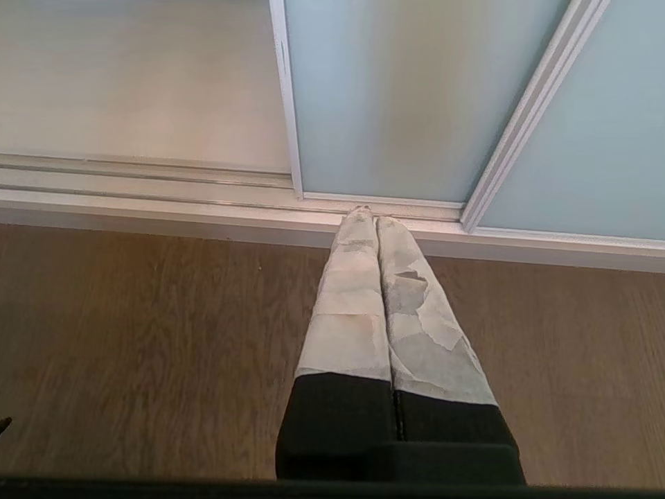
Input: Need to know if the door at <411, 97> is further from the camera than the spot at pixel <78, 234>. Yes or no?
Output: No.
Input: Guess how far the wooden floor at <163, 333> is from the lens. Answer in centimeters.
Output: About 69.7cm.
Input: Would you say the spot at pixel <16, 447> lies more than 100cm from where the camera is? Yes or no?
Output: No.
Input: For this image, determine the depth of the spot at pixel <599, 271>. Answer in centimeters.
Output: About 76.2cm.
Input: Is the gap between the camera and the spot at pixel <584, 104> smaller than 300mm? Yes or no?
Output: No.
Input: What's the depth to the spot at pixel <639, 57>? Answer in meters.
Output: About 0.406m.
